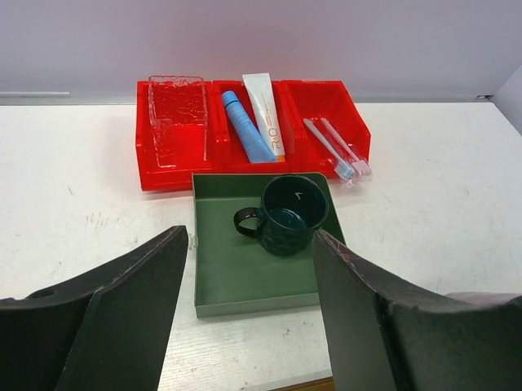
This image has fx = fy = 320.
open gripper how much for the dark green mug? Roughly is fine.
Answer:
roughly 11 cm
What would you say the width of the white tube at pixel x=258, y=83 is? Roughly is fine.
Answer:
roughly 4 cm
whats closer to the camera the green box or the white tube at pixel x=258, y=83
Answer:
the green box
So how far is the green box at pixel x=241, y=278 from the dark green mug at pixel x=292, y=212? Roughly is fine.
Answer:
roughly 13 cm
